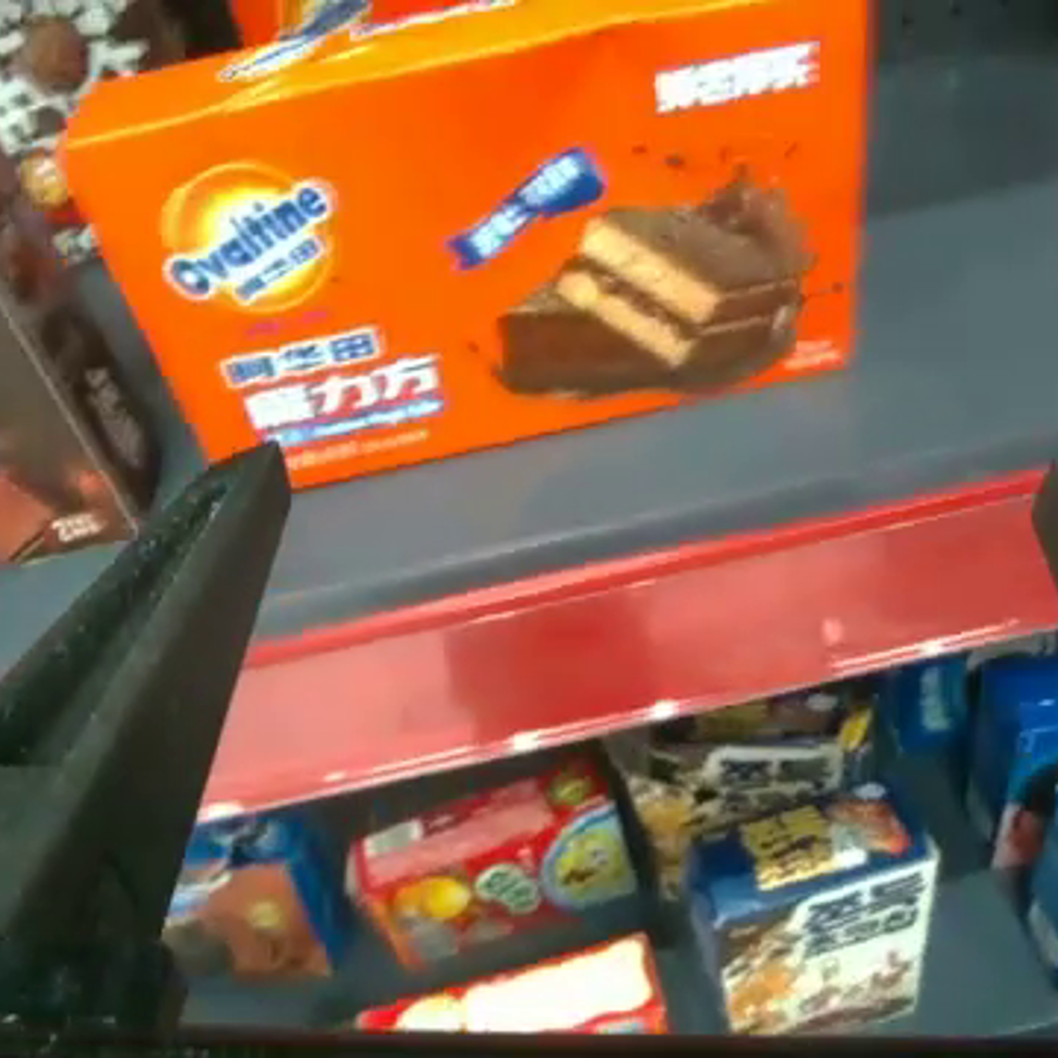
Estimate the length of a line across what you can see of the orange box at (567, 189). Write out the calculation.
Real size ≈ 17.3 cm
Edge pixels: (126, 287), (863, 124)
Apparent size = √((863 − 126)² + (287 − 124)²) = 755 px
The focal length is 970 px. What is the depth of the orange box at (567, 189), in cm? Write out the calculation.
Depth = focal length × real size ÷ apparent size = 970 × 17.3 ÷ 755 = 22.2 cm
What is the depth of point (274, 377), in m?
0.240
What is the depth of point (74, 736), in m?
0.080
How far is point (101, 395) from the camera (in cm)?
25.3
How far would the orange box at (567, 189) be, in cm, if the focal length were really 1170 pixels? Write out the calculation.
Depth = focal length × real size ÷ apparent size = 1170 × 17.3 ÷ 755 = 26.8 cm
